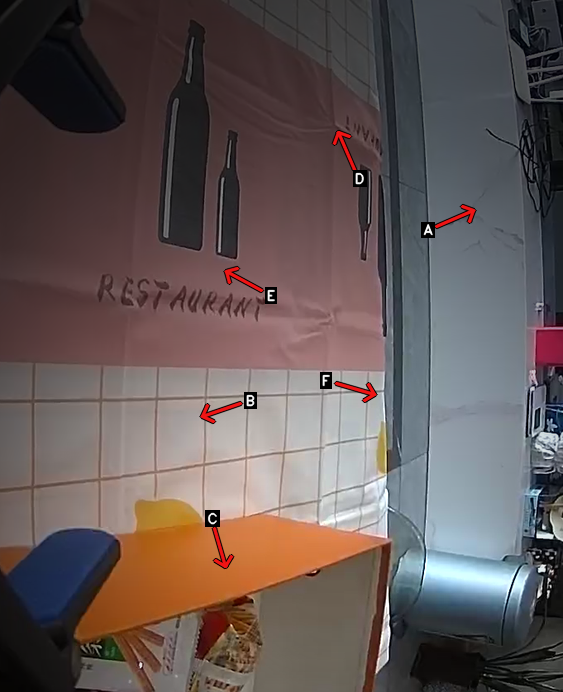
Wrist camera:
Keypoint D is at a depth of 60 cm.
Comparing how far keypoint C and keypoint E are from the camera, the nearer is keypoint C.
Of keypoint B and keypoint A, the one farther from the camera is keypoint A.
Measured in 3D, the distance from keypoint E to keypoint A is 150 cm.
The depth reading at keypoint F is 67 cm.
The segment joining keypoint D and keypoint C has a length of 44 cm.
